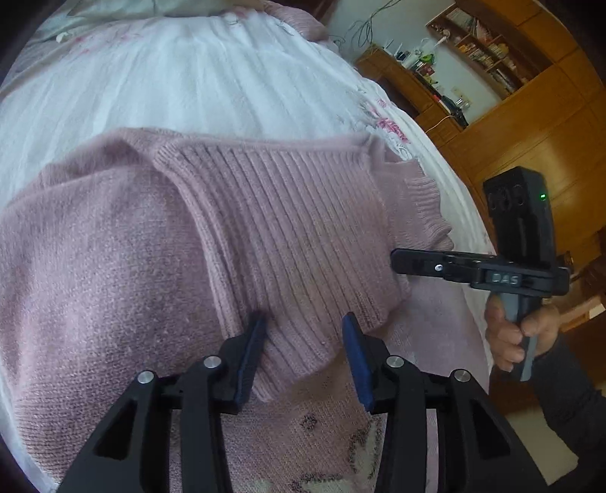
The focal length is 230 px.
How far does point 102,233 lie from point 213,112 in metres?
0.143

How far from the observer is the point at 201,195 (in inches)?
4.27

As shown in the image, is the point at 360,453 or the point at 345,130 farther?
the point at 345,130

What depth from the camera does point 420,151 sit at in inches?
18.63

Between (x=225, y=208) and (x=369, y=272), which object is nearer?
(x=225, y=208)

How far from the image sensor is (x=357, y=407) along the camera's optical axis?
0.131 metres

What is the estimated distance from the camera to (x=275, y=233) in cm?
12.7

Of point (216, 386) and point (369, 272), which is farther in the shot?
point (369, 272)

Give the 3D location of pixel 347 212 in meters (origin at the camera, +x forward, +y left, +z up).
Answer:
(0.163, -0.033, 0.032)

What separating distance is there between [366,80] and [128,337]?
3.013 ft

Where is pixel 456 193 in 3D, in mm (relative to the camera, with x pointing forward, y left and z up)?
(502, -408, 168)

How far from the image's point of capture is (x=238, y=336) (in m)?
0.091

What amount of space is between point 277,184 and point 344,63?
838mm

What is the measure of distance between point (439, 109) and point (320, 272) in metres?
1.956

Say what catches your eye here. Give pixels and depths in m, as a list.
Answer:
- pink knit sweater (125, 265): 0.085 m
- white bedspread (170, 87): 0.149 m

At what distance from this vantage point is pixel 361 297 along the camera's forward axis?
147mm

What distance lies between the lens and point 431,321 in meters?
0.220

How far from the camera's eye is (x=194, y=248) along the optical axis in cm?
10.9
